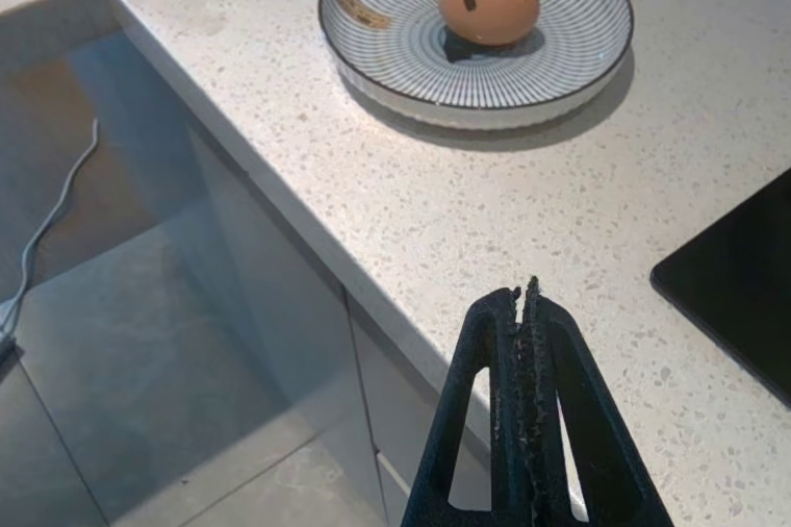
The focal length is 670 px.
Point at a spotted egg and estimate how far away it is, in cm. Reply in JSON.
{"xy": [487, 5], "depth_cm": 36.5}
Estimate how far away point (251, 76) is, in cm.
39.2
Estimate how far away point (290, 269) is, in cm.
54.1
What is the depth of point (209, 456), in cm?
114.6
